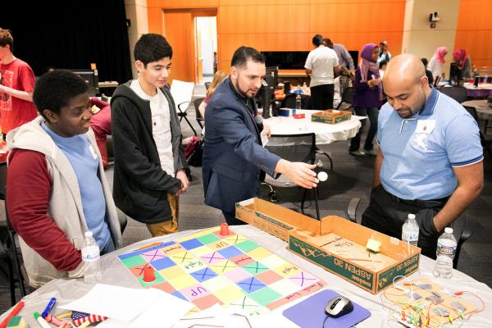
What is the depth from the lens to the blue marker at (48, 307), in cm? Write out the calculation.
Edge pixels: (55, 297), (43, 317)
Real span across the line of sight ≈ 7.9 cm
Apparent span = √((55 − 43)² + (317 − 297)²) = 23 px
Focal length ≈ 390 px
Distance from the camera = focal length × real span / apparent span = 390 × 7.9 / 23 = 134.0 cm
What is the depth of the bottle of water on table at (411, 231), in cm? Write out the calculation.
Edge pixels: (413, 214), (409, 244)
Real span across the line of sight ≈ 13.7 cm
Apparent span = √((413 − 409)² + (244 − 214)²) = 30 px
Distance from the camera = focal length × real span / apparent span = 390 × 13.7 / 30 = 178.1 cm
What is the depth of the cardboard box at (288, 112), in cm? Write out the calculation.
Edge pixels: (278, 111), (296, 113)
Real span across the line of sight ≈ 22.5 cm
Apparent span = √((296 − 278)² + (113 − 111)²) = 18 px
Distance from the camera = focal length × real span / apparent span = 390 × 22.5 / 18 = 487.5 cm
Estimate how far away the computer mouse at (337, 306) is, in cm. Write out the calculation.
Edge pixels: (325, 307), (353, 307)
Real span across the line of sight ≈ 9.4 cm
Apparent span = 353 − 325 = 28 px
Distance from the camera = focal length × real span / apparent span = 390 × 9.4 / 28 = 130.9 cm
